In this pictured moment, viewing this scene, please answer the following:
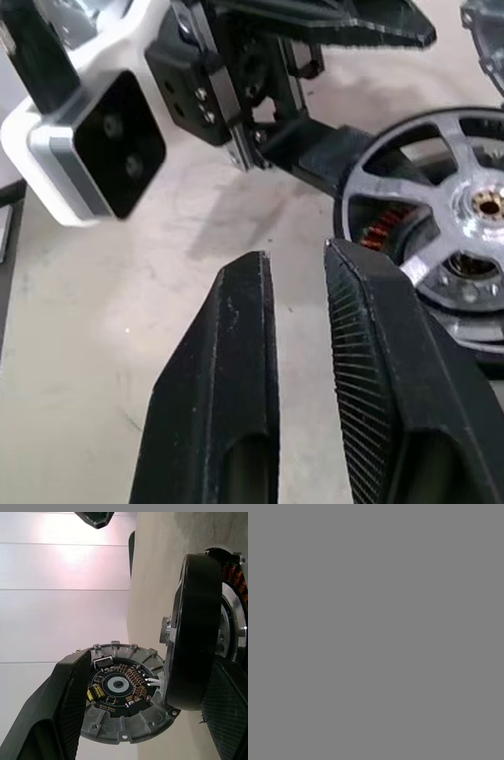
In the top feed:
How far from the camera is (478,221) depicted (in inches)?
6.15

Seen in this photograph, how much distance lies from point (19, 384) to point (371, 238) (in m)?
0.176

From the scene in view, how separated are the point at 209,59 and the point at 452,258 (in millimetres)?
97

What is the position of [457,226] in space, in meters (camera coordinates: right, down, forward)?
(0.060, -0.008, 0.158)

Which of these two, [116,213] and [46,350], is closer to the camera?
[116,213]

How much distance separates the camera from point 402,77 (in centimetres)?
28.0

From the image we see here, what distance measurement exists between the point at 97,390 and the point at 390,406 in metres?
0.184

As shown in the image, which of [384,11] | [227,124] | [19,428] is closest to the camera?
[384,11]

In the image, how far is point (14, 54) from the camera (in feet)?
0.533

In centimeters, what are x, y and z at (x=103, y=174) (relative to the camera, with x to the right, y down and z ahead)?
(-4.9, -2.6, 17.8)

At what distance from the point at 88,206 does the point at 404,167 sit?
108mm

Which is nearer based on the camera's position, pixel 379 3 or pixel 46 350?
pixel 379 3

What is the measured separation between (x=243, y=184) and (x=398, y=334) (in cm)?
20.9

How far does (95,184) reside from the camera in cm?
17.6

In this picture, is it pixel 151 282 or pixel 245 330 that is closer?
pixel 245 330

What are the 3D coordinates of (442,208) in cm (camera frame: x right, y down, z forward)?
(5.7, -1.3, 16.2)

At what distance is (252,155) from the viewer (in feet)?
0.684

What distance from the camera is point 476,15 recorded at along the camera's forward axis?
157 mm

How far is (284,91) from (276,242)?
66 mm

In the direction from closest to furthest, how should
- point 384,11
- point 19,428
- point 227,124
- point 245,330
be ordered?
1. point 245,330
2. point 384,11
3. point 227,124
4. point 19,428

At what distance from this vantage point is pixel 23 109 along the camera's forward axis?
0.580 ft

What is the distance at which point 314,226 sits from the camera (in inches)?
9.19

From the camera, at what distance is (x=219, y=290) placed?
0.079 meters
